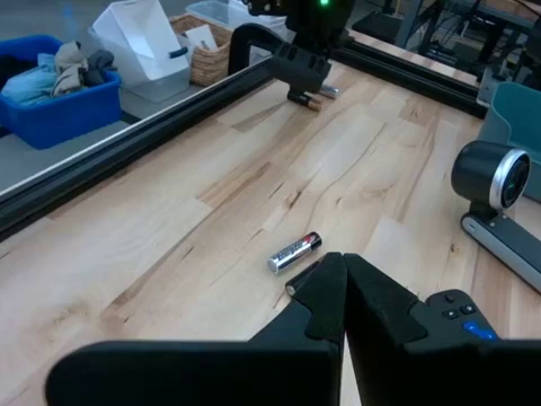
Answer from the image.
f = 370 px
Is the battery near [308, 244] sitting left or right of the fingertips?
Confirmed: left.
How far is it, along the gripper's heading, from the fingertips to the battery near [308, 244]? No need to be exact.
Approximately 17 cm.
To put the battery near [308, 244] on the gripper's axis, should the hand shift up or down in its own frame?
Move the gripper down.
